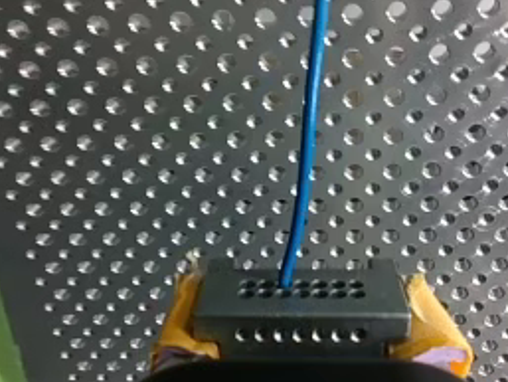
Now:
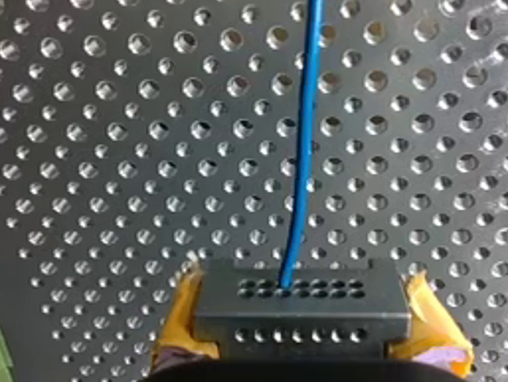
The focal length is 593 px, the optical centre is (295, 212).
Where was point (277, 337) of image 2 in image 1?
moved
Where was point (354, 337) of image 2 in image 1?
moved
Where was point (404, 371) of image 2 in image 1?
on the gripper
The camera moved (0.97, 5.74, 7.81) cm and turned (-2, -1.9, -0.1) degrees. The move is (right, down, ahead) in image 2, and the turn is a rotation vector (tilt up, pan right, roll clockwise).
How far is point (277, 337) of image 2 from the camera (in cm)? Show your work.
In image 1: it moved, so can't triangulate
Depth ≈ 11.5 cm
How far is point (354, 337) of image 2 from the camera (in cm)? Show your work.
In image 1: it moved, so can't triangulate
Depth ≈ 11.5 cm
